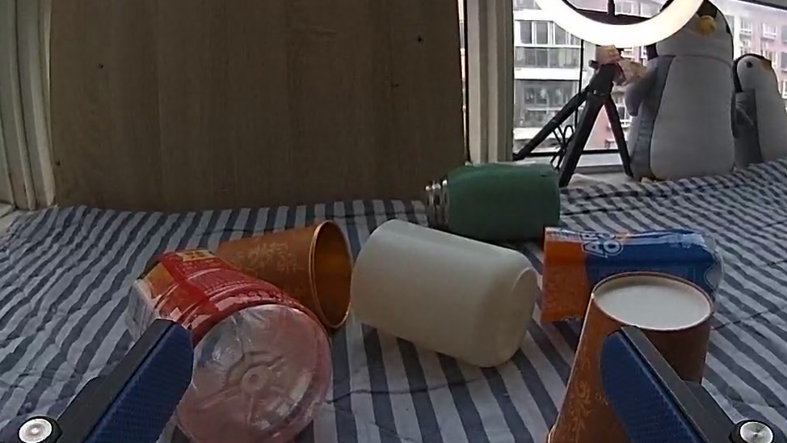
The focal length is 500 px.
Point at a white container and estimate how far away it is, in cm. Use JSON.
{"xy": [456, 295], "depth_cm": 26.4}
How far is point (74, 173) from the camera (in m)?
0.568
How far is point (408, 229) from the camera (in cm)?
31.1
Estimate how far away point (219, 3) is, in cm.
55.7
